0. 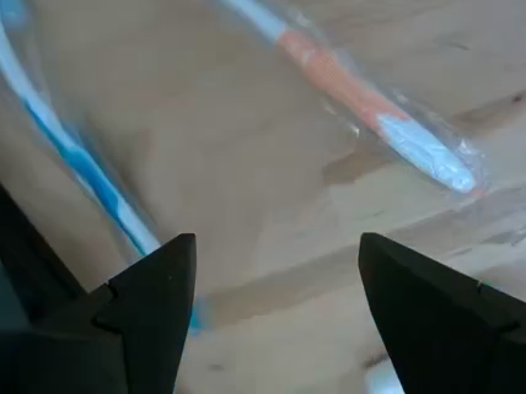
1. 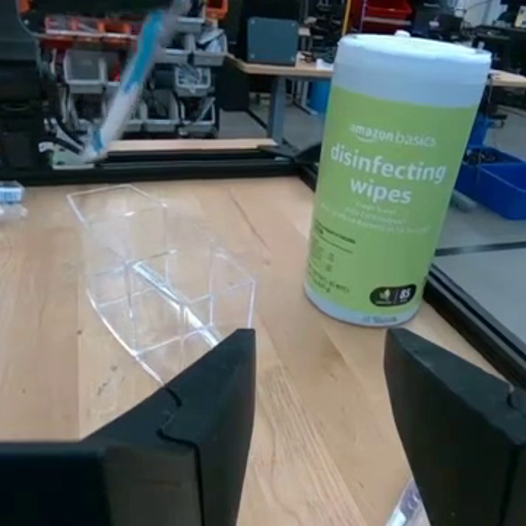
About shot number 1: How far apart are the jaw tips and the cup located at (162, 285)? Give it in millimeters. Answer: 327 mm.
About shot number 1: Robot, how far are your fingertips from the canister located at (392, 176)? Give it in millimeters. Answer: 239 mm.
